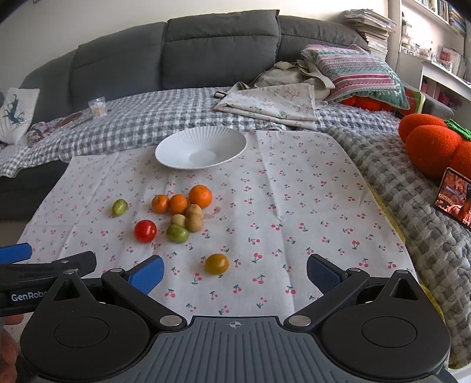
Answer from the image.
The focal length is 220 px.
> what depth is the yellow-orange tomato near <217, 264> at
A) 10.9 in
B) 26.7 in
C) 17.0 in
A) 10.9 in
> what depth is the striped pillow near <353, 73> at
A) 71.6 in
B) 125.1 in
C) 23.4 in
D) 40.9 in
C) 23.4 in
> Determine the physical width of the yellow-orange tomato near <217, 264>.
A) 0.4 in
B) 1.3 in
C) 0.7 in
B) 1.3 in
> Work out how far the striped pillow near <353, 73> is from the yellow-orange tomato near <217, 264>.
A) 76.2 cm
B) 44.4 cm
A) 76.2 cm
